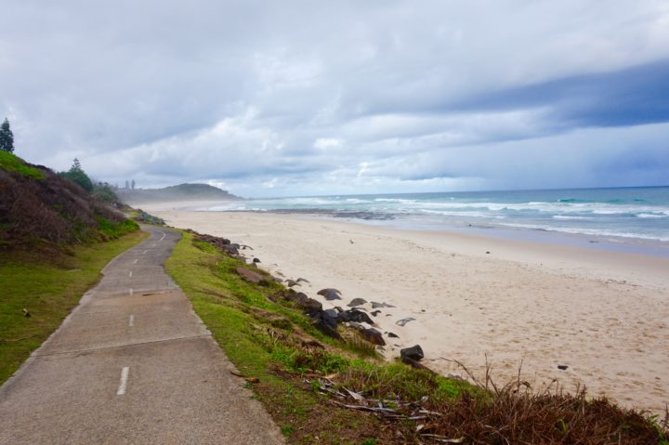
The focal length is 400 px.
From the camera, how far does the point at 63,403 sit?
6086 millimetres

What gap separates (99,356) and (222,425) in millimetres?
4119

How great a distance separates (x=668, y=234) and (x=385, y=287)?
92.4ft

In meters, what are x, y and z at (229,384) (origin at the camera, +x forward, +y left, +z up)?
(6.56, 1.72, -2.63)

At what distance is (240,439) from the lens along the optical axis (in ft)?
16.6

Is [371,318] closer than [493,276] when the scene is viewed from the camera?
Yes

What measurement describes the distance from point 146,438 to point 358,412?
2.80m

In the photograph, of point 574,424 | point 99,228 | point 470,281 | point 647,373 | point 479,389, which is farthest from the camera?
point 99,228

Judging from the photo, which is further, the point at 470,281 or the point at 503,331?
the point at 470,281

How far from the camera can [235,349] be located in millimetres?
8078

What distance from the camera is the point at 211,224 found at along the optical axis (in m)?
57.2

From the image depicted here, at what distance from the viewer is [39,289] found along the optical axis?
13.4 metres

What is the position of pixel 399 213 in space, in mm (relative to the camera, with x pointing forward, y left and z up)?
(74125, -11888, 1711)

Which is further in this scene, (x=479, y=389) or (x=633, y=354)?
(x=633, y=354)

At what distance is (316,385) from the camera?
663cm

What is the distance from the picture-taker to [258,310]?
12.5 metres

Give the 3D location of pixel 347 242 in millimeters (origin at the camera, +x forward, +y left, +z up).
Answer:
(34062, -1140, -1651)

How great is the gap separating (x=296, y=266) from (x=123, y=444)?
19250 millimetres

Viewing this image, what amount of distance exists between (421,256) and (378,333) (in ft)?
49.1

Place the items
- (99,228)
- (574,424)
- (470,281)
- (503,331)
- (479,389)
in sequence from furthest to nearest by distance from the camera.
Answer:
(99,228)
(470,281)
(503,331)
(479,389)
(574,424)

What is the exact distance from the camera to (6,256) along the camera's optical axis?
52.7 feet

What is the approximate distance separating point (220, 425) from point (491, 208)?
250 feet

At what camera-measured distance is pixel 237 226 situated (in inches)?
2098
